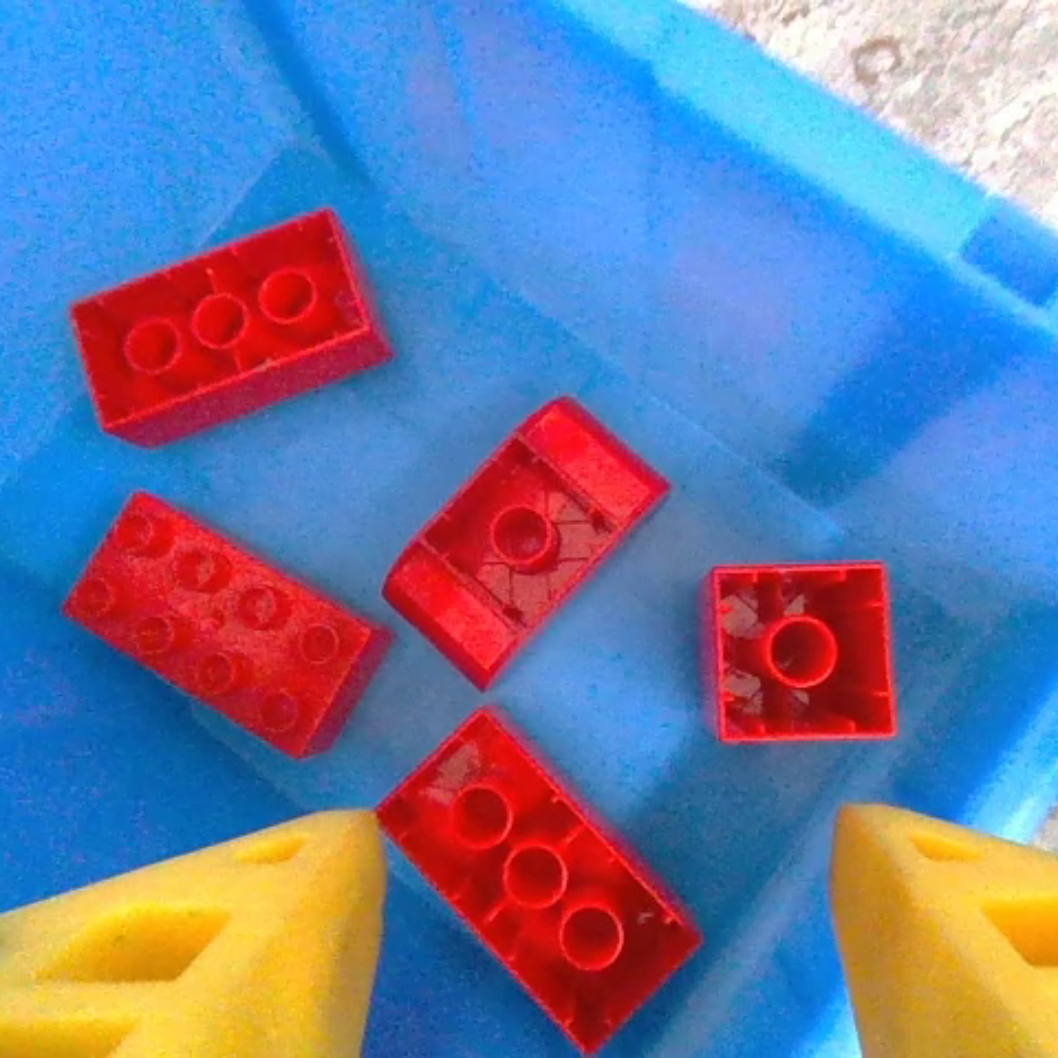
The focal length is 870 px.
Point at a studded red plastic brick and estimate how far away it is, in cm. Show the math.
Pixel: (175, 596)
Edge pixels: (98, 550), (354, 702)
Apparent span = √((354 − 98)² + (702 − 550)²) = 298 px
Real span ≈ 6.6 cm
Distance from the camera = focal length × real span / apparent span = 870 × 6.6 / 298 = 19.3 cm
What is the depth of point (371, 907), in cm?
9.0
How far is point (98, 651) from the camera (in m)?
0.192
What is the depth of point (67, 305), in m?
0.195
